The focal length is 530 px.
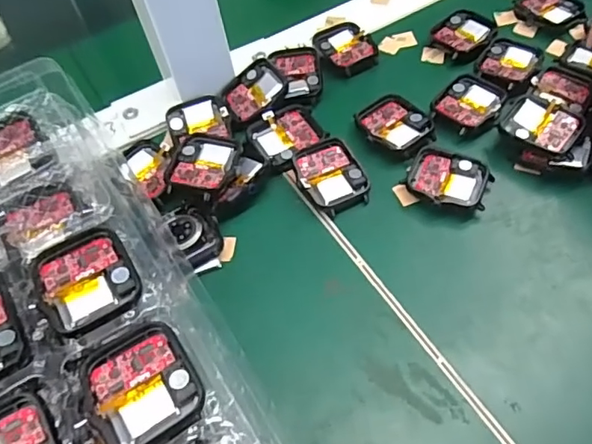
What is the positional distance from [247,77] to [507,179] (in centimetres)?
17.9

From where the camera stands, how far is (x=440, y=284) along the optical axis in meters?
0.277

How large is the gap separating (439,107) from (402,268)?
0.115 meters

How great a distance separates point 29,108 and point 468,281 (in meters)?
0.254

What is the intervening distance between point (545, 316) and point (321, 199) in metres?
0.133

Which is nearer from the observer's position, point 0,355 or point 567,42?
point 0,355

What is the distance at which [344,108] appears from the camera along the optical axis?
1.138ft

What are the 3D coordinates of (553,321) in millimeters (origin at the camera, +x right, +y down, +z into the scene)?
(128, 50, 258)

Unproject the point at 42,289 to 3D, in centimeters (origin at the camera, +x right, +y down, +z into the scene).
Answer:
(-10.5, 2.8, 22.8)

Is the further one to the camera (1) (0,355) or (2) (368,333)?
(2) (368,333)

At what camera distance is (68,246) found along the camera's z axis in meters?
0.241

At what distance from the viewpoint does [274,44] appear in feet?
1.290

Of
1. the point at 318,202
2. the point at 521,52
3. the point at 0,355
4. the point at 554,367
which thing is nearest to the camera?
the point at 0,355

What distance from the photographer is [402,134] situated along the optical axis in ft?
1.066

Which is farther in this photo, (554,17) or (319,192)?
(554,17)

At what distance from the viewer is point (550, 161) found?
11.64 inches

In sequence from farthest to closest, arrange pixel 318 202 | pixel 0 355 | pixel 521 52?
pixel 521 52, pixel 318 202, pixel 0 355

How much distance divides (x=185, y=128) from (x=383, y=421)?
0.700 feet

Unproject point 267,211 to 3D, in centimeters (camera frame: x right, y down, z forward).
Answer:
(-1.6, -0.6, 31.5)

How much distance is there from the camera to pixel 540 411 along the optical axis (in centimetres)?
23.6

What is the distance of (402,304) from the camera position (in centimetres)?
27.2

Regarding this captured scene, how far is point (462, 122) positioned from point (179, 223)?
18.1 cm

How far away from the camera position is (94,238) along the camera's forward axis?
242 mm
